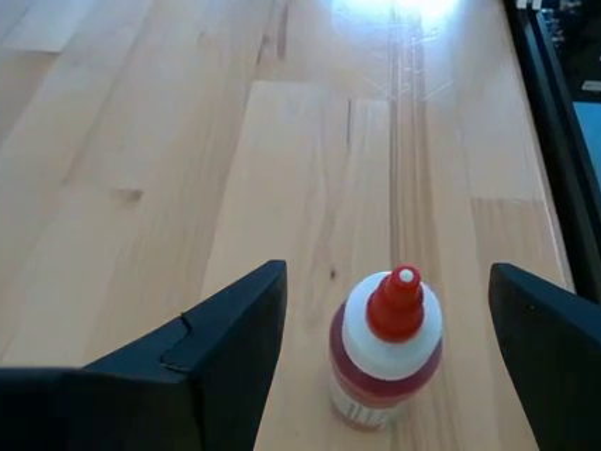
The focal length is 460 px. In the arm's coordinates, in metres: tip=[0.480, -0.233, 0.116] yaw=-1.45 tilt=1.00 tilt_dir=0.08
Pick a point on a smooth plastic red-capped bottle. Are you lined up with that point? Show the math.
Smooth plastic red-capped bottle: at (386, 324)
Where the gripper would land, going straight down: (387, 281)
Gap right in the picture ~ 0.001 m
Gap up in the picture ~ -0.005 m
Picture right, in the arm's axes = (cos(yaw), sin(yaw)) = (cos(-1.45), sin(-1.45)) = (0.121, -0.993)
Picture up, in the arm's axes = (-sin(yaw), cos(yaw)) = (0.993, 0.121)
Move = gap right * picture right + gap up * picture up = 0.001 * (0.121, -0.993) + (-0.005) * (0.993, 0.121) = (-0.005, -0.002) m
Target = tip + move = (0.480, -0.233) + (-0.005, -0.002) = (0.475, -0.235) m
Distance to move = sqrt((-0.005)**2 + (-0.002)**2) = 0.005 m
Lined up (within 0.02 m)? 0.005 < 0.02, so yes
